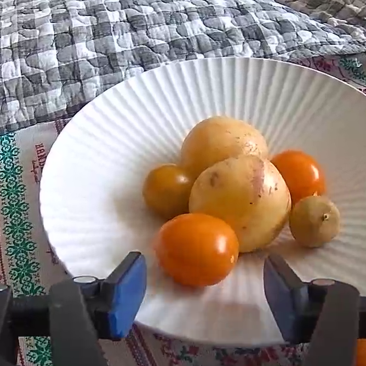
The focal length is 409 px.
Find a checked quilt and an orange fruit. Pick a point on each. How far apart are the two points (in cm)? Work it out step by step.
Checked quilt: at (52, 25), depth ~ 30.9 cm
Orange fruit: at (196, 248), depth ~ 16.9 cm
Offset across the image ~ 19.6 cm
Depth offset = 30.9 - 16.9 = 14.0 cm
Distance = sqrt(offset across the image**2 + depth offset**2) = sqrt(19.6**2 + 14.0**2) = 24.1 cm
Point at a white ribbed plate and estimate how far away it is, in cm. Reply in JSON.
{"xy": [272, 80], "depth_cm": 28.4}
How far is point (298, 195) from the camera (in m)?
0.216
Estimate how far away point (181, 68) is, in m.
0.288
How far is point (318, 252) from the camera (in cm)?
19.8
